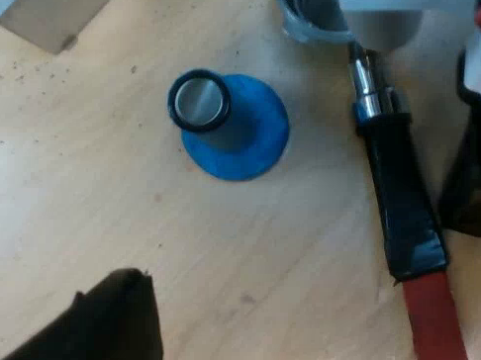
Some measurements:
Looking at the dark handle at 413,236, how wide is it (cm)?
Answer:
Approximately 2.1 centimeters.
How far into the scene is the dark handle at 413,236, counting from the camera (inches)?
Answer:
I'd estimate 10.1 inches.
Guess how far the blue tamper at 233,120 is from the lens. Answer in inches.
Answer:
Approximately 9.0 inches.
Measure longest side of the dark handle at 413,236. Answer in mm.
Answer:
It measures roughly 69 millimeters.
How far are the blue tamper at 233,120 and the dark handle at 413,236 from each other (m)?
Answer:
Somewhere around 0.092 meters.
